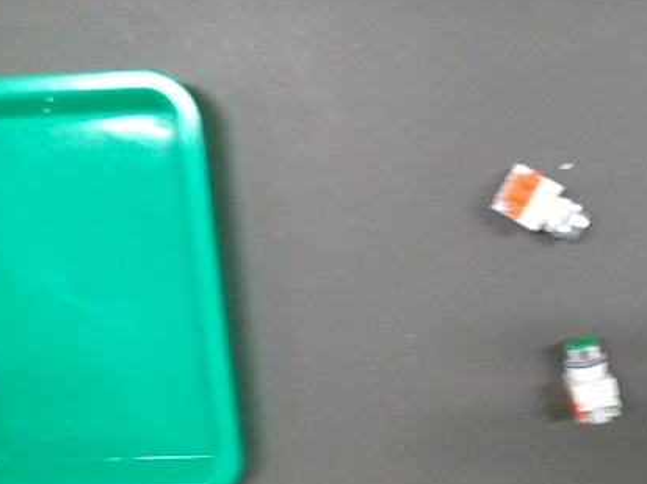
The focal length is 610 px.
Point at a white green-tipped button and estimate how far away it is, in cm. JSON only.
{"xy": [589, 382], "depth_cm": 46.1}
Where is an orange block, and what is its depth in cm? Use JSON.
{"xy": [538, 204], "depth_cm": 43.5}
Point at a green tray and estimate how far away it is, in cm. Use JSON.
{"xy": [60, 287], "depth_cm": 48.8}
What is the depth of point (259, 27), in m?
0.437
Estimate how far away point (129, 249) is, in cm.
47.8
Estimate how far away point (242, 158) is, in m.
0.460
